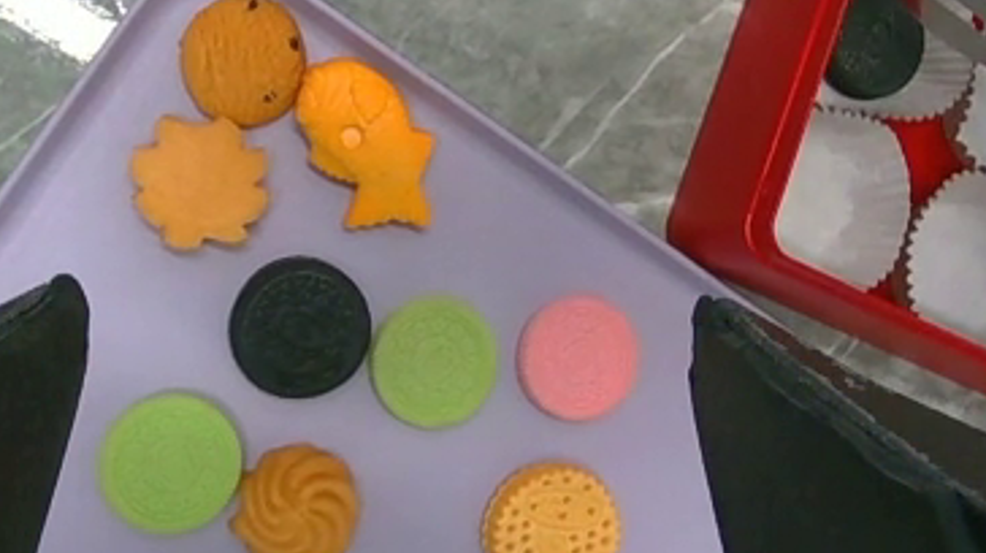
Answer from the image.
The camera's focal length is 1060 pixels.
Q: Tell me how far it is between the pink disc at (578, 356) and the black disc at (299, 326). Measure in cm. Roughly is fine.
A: 10 centimetres
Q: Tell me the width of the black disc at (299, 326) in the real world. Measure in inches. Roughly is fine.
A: 2 inches
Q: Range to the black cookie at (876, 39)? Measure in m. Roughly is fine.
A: 0.40 metres
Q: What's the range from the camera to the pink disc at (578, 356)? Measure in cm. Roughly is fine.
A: 37 centimetres
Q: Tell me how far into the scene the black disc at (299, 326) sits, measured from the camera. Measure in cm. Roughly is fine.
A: 34 centimetres
